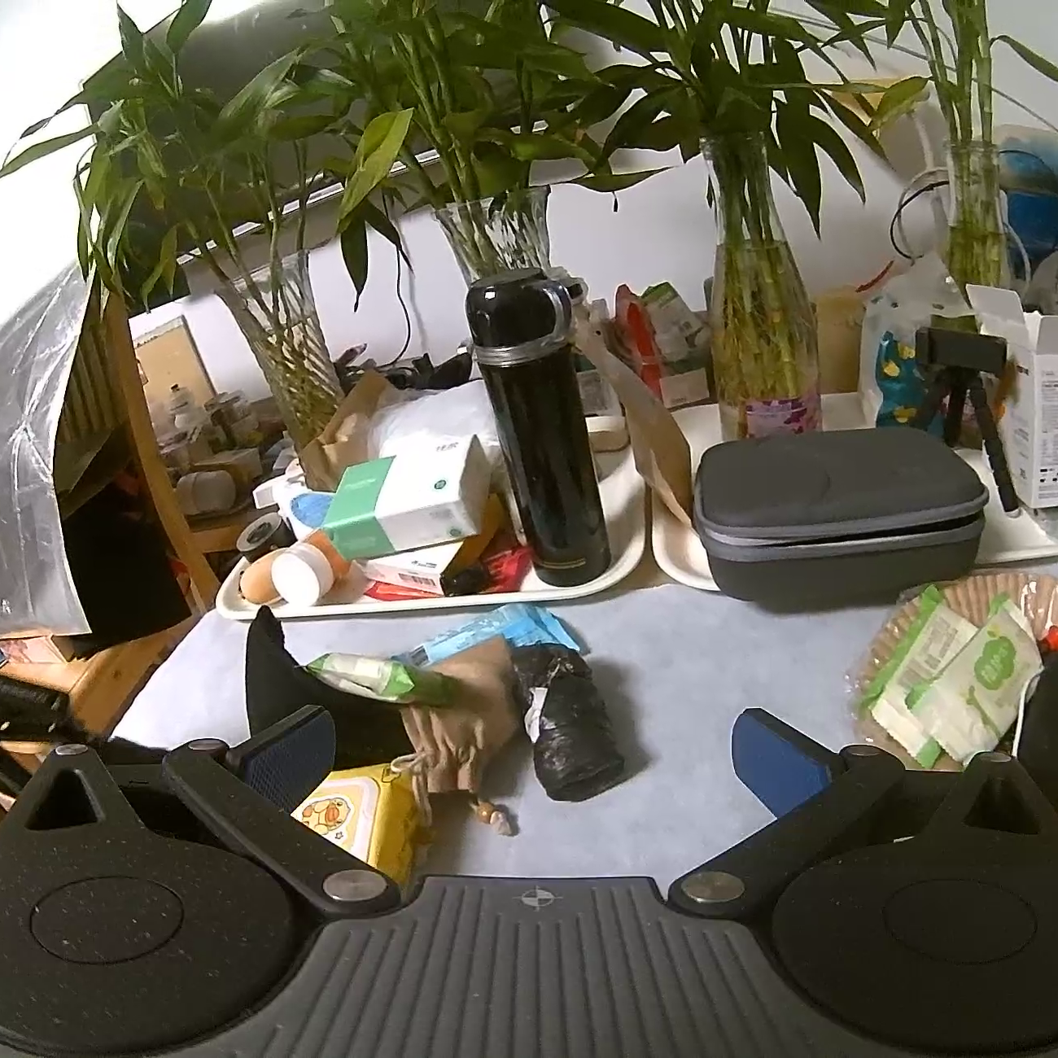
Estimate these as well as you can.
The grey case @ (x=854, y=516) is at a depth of 34.2 centimetres.
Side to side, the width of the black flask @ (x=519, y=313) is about 5.9 centimetres.
